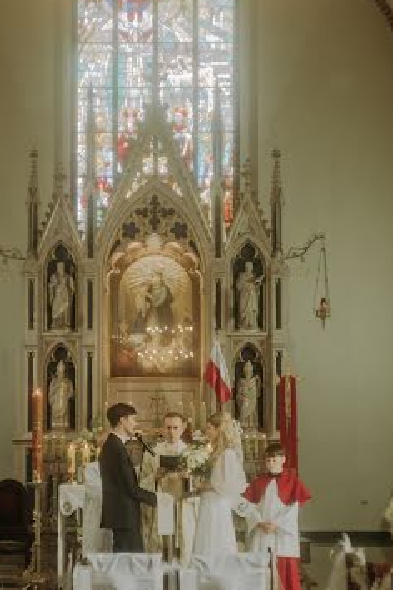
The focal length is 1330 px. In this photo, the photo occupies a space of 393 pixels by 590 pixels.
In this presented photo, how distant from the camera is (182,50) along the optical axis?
66.0 ft

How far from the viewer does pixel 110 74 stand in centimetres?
2005

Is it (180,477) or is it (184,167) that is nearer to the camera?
(180,477)

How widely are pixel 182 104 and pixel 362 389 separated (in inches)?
196

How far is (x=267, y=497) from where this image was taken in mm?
12341

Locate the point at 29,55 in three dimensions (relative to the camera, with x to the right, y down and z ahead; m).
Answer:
(-2.47, -3.53, 19.71)

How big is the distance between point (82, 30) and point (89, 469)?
9340 mm

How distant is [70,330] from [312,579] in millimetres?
4454

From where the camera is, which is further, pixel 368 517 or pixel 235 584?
pixel 368 517

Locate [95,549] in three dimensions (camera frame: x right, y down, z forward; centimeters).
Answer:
(-96, 243, 1266)

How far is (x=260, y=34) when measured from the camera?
65.1ft

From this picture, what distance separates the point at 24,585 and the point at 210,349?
434 centimetres

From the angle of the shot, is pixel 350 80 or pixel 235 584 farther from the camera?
pixel 350 80

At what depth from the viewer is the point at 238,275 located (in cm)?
1746

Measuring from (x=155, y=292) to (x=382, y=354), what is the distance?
3.75m

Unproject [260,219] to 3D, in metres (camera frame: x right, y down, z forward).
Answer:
(0.83, -0.98, 17.39)

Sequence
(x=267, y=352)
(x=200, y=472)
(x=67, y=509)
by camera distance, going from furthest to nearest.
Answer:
1. (x=267, y=352)
2. (x=67, y=509)
3. (x=200, y=472)

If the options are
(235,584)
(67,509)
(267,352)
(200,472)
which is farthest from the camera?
(267,352)

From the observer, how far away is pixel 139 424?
17.4 metres

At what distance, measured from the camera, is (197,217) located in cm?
1746

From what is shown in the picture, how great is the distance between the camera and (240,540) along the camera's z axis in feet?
54.8

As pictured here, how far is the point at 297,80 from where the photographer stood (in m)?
19.7

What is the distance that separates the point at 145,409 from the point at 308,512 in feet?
10.9
